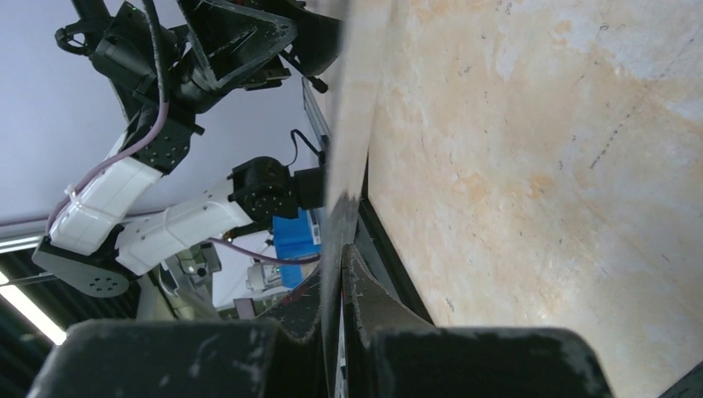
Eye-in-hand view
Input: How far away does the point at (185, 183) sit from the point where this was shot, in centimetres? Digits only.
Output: 82.7
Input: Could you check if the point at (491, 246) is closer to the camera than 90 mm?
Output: No
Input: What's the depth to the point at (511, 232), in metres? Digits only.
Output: 0.171
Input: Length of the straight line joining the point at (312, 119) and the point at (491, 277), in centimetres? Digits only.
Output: 58.6
